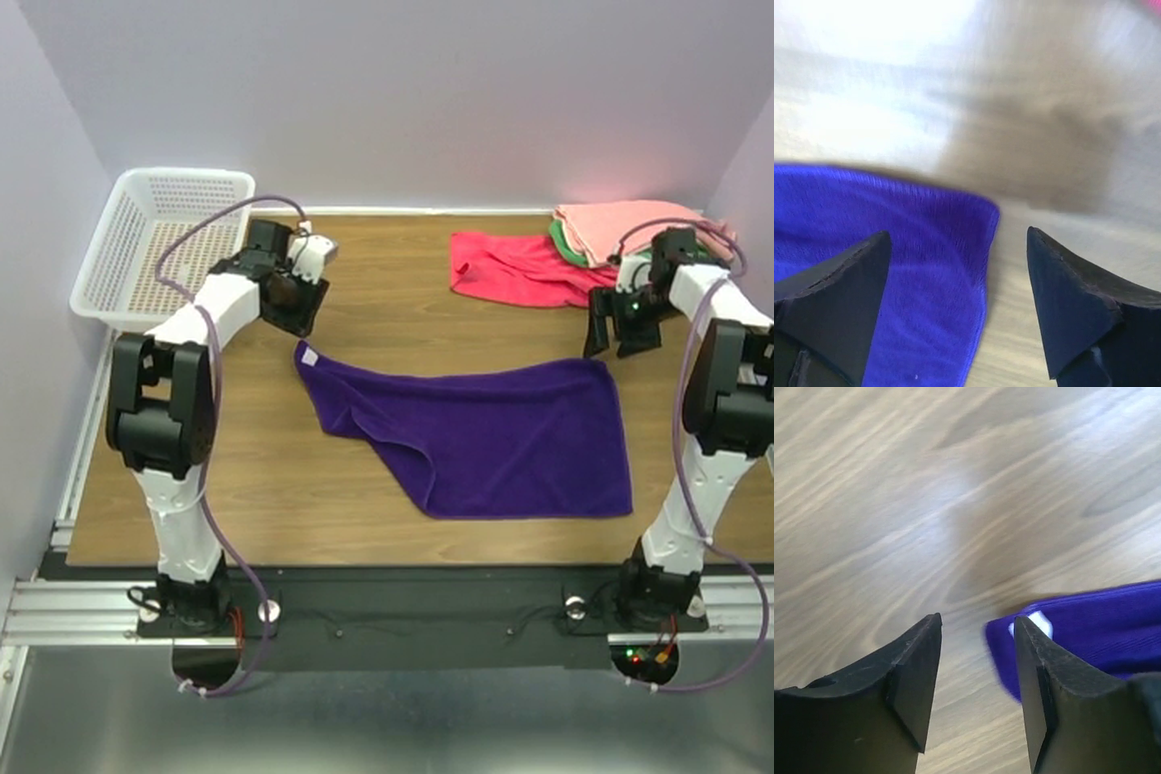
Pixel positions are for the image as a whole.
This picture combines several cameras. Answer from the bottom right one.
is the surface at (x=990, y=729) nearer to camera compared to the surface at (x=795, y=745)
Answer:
no
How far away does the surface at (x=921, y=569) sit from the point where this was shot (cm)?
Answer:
19.9 cm
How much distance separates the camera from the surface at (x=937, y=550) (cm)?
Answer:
19.5 cm
